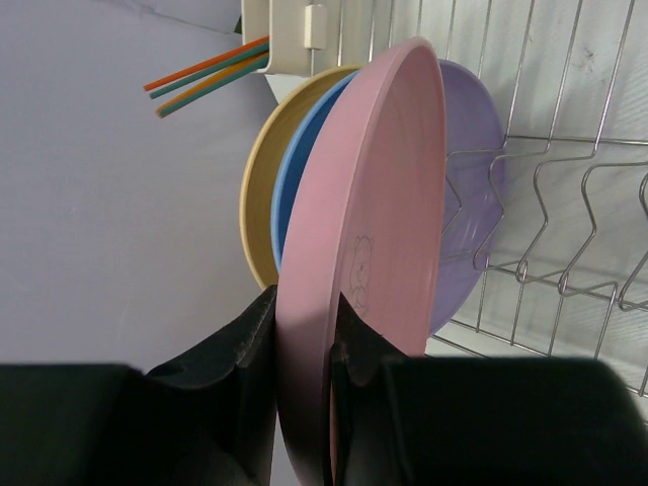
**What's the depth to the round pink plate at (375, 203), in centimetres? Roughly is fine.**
20 cm.

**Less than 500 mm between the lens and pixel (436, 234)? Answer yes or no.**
Yes.

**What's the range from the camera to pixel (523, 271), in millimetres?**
326 mm.

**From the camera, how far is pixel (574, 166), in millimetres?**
293 mm.

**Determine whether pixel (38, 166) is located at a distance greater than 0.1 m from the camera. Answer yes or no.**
Yes.

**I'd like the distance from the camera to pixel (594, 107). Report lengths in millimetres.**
279 mm.

